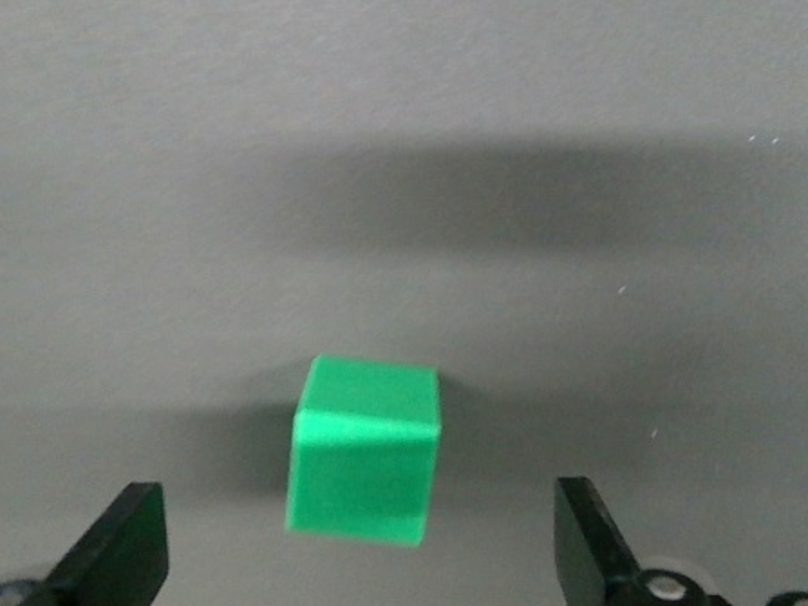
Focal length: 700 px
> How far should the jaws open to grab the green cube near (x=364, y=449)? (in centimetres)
About 3.5 cm
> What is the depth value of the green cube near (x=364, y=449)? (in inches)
About 6.6 in
